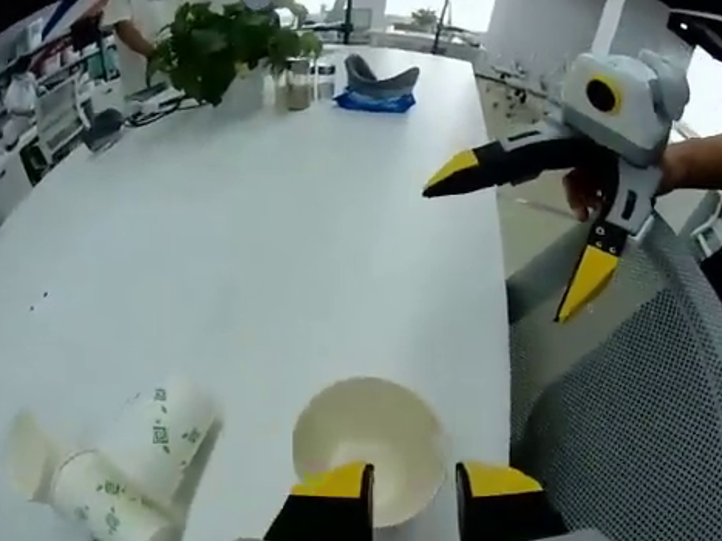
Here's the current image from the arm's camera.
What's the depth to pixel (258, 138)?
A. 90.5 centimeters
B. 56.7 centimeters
B. 56.7 centimeters
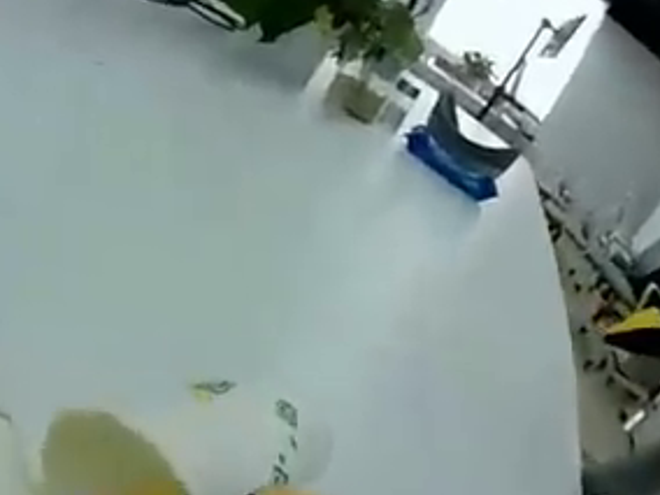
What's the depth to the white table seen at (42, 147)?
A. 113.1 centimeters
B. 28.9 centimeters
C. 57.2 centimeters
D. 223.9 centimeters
B. 28.9 centimeters
